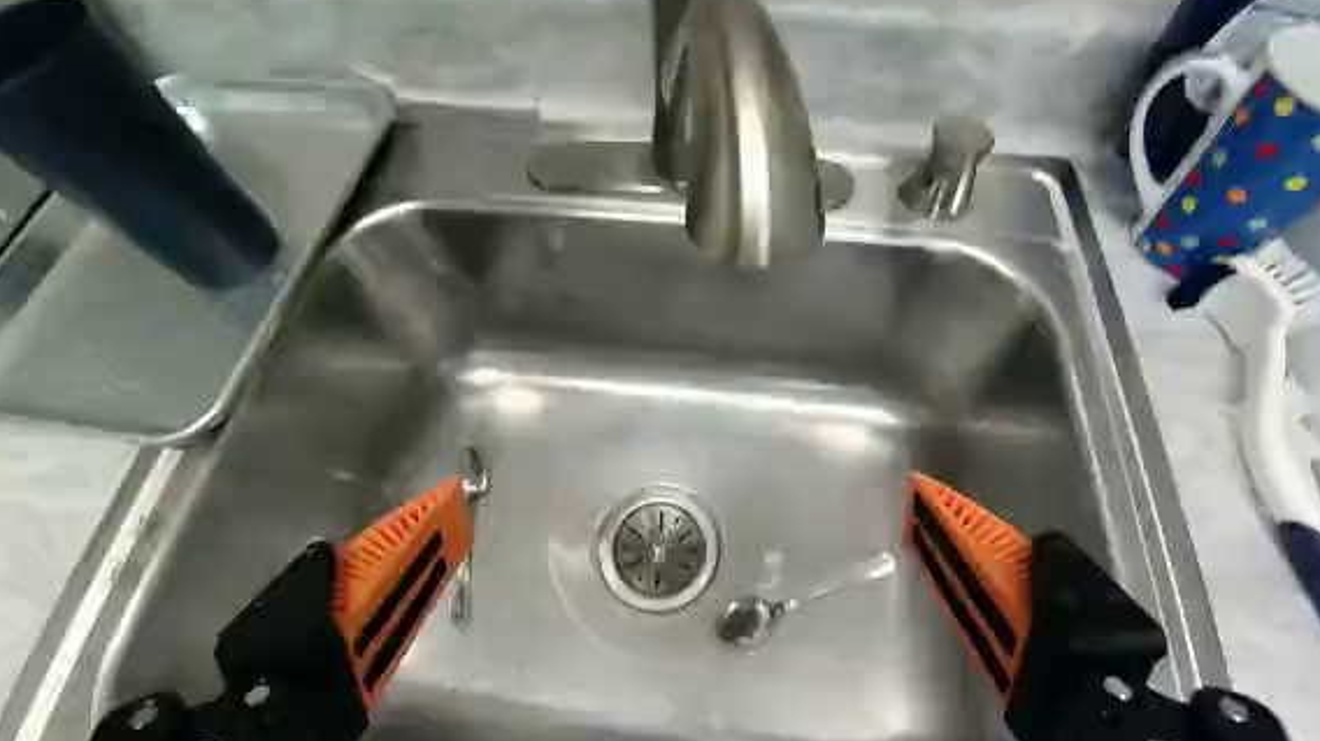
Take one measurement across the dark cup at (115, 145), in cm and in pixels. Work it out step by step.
Physical span ~ 7.9 cm
Edge pixels: (72, 200), (159, 92)
Apparent span = sqrt((159 - 72)**2 + (200 - 92)**2) = 139 px
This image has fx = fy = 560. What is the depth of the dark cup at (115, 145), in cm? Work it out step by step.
Depth = focal length * physical span / apparent span = 560 * 7.9 / 139 = 31.8 cm
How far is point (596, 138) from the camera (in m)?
0.470
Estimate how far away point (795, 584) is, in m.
0.501
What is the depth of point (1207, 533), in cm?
31.1
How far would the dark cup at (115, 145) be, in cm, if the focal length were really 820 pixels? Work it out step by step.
Depth = focal length * physical span / apparent span = 820 * 7.9 / 139 = 46.6 cm
